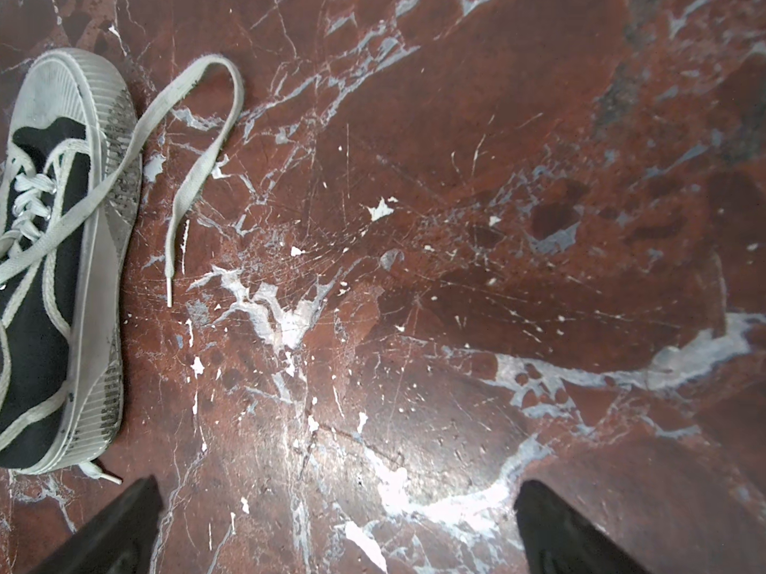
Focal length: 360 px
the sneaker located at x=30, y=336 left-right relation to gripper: left
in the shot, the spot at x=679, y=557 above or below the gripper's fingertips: below
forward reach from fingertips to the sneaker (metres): 0.107
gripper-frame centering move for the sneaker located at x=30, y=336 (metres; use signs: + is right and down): -0.164, 0.024
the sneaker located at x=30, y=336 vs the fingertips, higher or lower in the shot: higher
